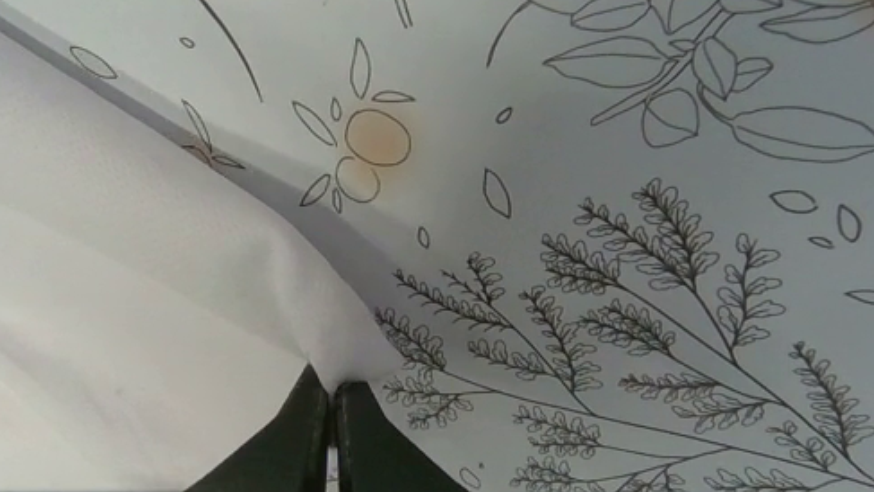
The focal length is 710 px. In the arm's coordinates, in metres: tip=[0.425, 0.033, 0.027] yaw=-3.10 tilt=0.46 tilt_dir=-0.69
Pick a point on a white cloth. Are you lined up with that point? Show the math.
White cloth: pixel (22, 297)
Spot straight below the gripper: (354, 341)
Gap right in the picture ≈ -0.094 m
Gap up in the picture ≈ -0.008 m (as if seen from straight overhead; perspective puts the point's pixel above the landing spot)
Picture right, in the arm's axes = (cos(yaw), sin(yaw)) = (cos(-3.10), sin(-3.10)) = (-0.999, -0.042)
Picture up, in the arm's axes = (-sin(yaw), cos(yaw)) = (0.042, -0.999)
Move = gap right × picture right + gap up × picture up = -0.094 × (-0.999, -0.042) + (-0.008) × (0.042, -0.999) = (0.094, 0.012) m
New position = tip + move = (0.425, 0.033) + (0.094, 0.012) = (0.519, 0.045) m
Length of the move = √(0.094² + 0.012²) = 0.095 m
Lined up (within 0.02 m)? 0.095 ≥ 0.02, so no
